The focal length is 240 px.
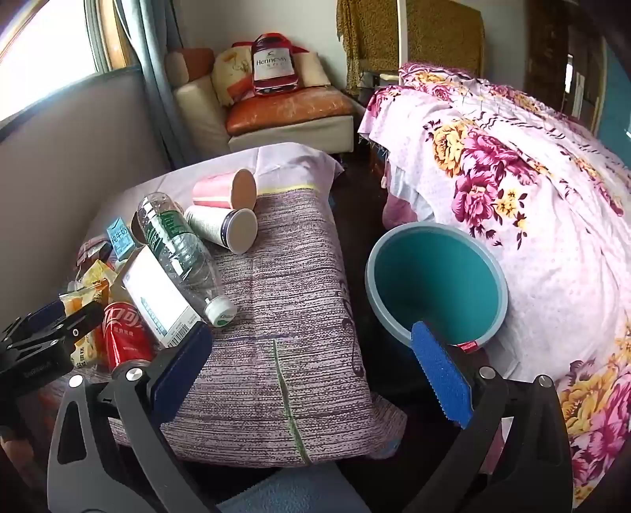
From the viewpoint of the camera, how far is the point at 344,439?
0.163 meters

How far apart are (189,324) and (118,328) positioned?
0.092 metres

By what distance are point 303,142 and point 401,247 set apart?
3.050 feet

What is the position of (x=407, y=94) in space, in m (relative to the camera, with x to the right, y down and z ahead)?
(0.279, -0.463, 0.551)

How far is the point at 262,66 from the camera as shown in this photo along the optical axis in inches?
42.12

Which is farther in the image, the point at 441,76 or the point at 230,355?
the point at 441,76

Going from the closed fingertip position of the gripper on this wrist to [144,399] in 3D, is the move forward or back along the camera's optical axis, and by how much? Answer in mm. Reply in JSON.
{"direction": "back", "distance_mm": 76}

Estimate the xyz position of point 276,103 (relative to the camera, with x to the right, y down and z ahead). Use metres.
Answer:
(-0.181, -0.784, 1.075)

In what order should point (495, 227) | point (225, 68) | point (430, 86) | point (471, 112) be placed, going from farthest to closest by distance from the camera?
point (225, 68)
point (430, 86)
point (471, 112)
point (495, 227)

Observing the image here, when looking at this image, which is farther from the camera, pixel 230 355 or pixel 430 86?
pixel 430 86

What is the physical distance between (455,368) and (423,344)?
28mm

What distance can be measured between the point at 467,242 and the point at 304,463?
1.332 ft

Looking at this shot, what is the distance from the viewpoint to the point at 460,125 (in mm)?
390

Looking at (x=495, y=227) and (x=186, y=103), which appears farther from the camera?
(x=186, y=103)

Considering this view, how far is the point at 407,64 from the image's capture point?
0.659m

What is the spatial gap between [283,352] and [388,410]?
14.9cm

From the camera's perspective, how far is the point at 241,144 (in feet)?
3.525

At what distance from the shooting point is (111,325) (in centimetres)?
19.1

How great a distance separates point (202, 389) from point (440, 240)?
16.97 inches

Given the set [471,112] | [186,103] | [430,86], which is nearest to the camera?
[471,112]

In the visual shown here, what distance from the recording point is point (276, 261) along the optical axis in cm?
30.1

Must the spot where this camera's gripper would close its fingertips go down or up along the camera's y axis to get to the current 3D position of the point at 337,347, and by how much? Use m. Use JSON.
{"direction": "down", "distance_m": 0.053}

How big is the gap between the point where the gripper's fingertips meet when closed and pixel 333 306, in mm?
126

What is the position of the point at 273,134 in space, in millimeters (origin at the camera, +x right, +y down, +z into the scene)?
(-183, -578, 1062)

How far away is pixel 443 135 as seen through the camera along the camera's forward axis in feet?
1.346

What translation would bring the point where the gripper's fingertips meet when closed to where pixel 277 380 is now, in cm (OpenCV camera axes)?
(-3.3, 8.2, 7.7)

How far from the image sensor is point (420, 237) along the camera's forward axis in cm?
40.4
